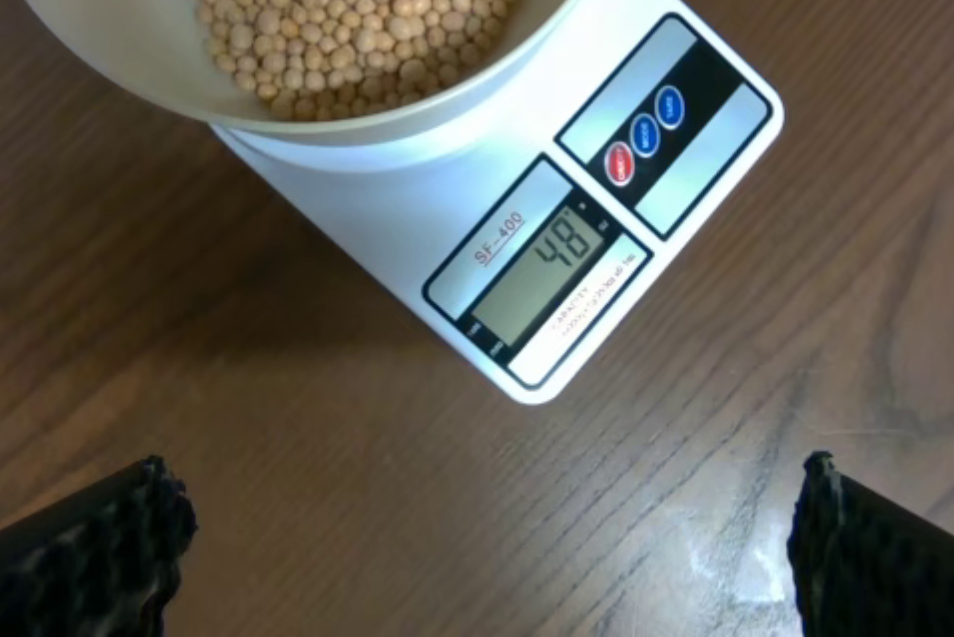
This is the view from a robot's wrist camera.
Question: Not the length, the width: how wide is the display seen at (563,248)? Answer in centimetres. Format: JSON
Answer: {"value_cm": 1.9}

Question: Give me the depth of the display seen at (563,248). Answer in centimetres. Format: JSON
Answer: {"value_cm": 23.8}

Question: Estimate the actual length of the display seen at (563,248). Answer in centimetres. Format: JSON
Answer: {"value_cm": 5.2}

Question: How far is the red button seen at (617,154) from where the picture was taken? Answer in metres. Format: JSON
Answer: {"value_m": 0.242}

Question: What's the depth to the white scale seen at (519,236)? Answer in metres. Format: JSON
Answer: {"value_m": 0.237}

